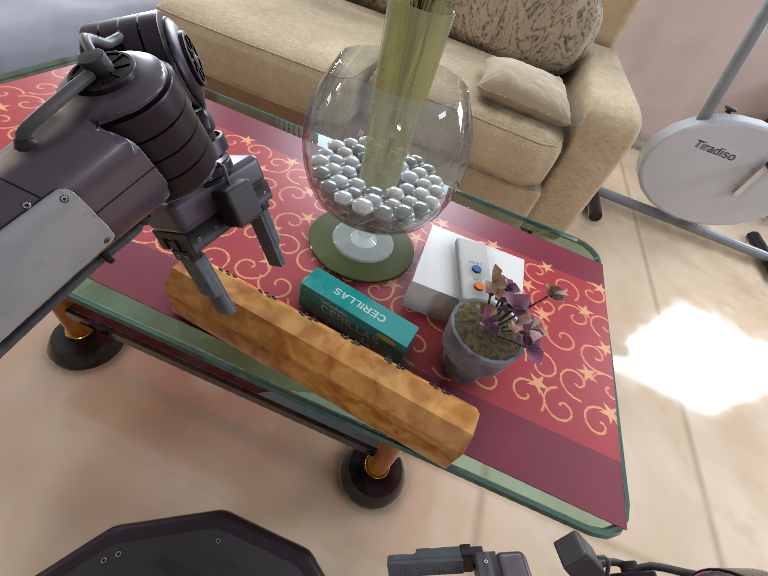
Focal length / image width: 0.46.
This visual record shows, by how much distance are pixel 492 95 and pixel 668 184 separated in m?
1.179

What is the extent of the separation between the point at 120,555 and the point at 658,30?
3.207 m

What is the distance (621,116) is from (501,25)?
69.1 centimetres

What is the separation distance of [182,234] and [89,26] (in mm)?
153

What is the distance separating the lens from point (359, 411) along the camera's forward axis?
440mm

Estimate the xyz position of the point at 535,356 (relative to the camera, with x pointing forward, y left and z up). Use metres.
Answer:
(0.415, -0.169, -0.076)

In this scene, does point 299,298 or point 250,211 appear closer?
point 250,211

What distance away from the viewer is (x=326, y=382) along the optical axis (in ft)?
1.408

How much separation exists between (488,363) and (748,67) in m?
2.997

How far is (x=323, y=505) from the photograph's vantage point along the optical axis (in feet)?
2.563

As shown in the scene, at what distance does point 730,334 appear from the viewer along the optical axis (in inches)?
58.49

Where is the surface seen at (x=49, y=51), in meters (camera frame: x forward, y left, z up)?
(0.991, 0.892, 0.631)

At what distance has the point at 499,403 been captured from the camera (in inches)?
20.23

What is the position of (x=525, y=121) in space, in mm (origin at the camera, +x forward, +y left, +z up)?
(1198, -456, 537)

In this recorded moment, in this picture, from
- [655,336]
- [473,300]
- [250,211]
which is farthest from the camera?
[655,336]

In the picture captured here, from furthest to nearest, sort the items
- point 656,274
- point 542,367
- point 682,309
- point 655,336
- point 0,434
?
point 656,274 → point 682,309 → point 655,336 → point 0,434 → point 542,367

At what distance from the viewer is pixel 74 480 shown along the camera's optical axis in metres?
0.714

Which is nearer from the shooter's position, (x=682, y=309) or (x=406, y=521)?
(x=406, y=521)

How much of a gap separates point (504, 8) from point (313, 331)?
164.9 centimetres

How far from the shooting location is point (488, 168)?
126.3 cm

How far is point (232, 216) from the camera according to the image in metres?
0.336

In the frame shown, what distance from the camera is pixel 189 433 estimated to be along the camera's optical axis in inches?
31.96

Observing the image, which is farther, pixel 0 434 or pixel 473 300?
pixel 0 434
